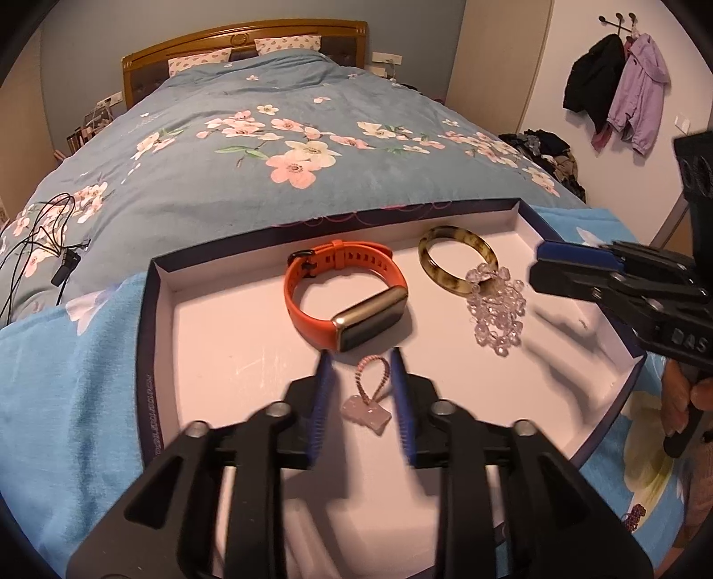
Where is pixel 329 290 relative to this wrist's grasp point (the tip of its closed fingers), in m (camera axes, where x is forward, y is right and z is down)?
(0.029, -0.018, -0.033)

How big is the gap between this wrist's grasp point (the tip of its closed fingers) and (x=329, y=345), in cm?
1.6

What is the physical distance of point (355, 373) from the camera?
0.130 metres

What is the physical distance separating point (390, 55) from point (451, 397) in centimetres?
238.7

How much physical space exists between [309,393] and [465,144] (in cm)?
74.7

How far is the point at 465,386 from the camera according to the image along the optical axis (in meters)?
0.130

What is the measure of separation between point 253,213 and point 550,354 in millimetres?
328

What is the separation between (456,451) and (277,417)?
0.053 metres

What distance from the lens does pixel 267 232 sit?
149 millimetres

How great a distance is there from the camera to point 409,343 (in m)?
0.144

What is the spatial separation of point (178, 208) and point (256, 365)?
0.889 ft

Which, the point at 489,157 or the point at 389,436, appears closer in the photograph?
the point at 389,436

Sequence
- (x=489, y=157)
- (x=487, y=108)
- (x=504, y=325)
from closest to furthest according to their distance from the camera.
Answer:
(x=504, y=325)
(x=489, y=157)
(x=487, y=108)

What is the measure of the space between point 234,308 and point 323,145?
0.380 metres

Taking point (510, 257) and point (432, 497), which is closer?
point (432, 497)

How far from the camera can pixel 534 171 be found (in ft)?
1.983

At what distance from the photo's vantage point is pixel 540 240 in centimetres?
20.5

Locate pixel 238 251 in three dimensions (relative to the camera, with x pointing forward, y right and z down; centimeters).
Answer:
(14.7, -7.0, -2.0)

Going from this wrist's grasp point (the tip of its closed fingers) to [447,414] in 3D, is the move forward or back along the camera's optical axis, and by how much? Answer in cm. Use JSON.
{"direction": "back", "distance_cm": 5.7}

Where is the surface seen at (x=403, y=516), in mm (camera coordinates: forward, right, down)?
(87, 19, 100)

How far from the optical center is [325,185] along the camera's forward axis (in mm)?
346

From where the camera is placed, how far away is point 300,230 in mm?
156

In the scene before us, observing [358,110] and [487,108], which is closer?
[358,110]

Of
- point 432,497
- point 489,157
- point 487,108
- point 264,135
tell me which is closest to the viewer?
point 432,497

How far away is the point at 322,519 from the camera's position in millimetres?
84

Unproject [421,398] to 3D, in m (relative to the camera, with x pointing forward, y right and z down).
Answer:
(0.086, 0.021, 0.038)

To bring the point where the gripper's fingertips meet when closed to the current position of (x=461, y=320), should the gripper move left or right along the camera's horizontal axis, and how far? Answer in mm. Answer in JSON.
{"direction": "right", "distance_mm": 62}
